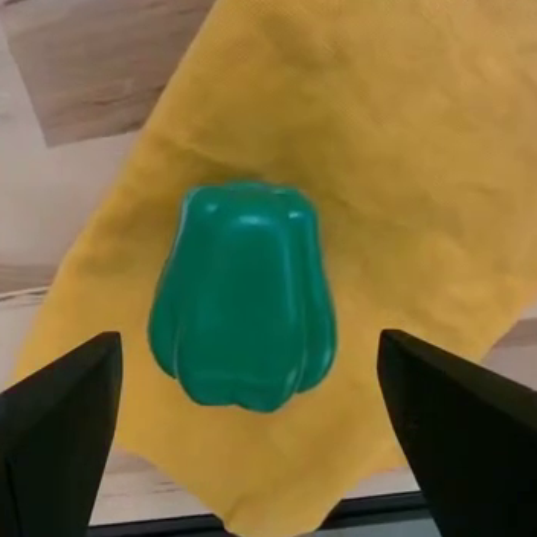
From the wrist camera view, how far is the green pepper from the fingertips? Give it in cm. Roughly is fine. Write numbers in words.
one centimetre

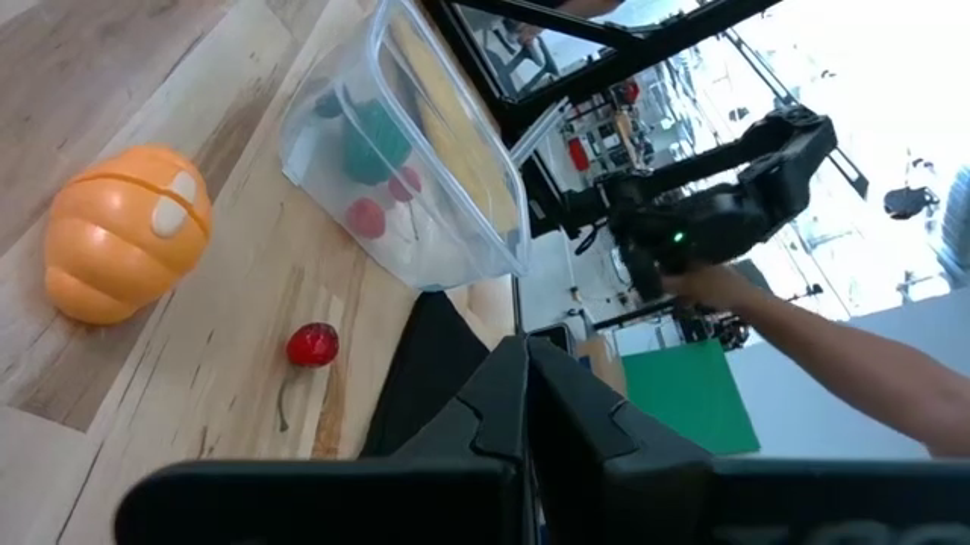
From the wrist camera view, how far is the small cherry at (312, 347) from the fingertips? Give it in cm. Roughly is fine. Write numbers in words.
fifteen centimetres

